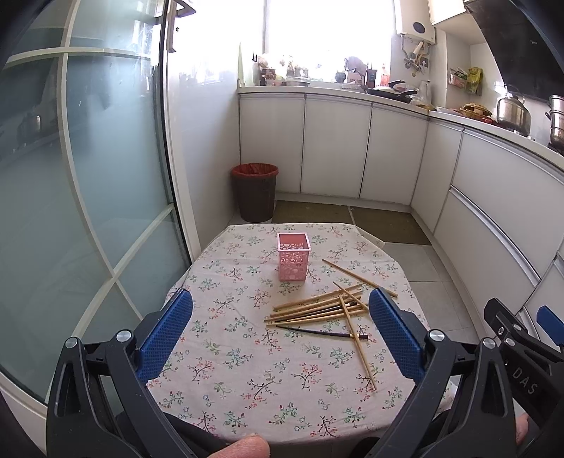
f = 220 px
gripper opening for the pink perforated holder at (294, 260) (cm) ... 7.1
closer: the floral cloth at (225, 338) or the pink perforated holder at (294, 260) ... floral cloth
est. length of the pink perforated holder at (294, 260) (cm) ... 12.3
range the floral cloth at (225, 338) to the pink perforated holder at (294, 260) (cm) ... 23.8
